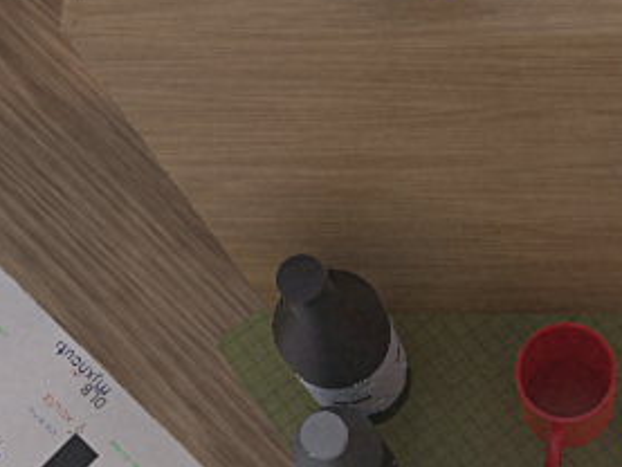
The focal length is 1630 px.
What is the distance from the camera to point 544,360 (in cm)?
123.5

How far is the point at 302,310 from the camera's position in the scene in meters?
1.011

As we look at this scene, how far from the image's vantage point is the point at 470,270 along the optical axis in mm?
1153

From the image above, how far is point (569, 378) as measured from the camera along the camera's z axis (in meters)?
1.245

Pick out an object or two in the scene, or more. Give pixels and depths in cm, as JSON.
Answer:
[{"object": "bottle", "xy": [340, 340], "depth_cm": 106.0}, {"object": "mug", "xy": [564, 387], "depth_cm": 124.4}]

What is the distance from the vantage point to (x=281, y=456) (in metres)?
1.268
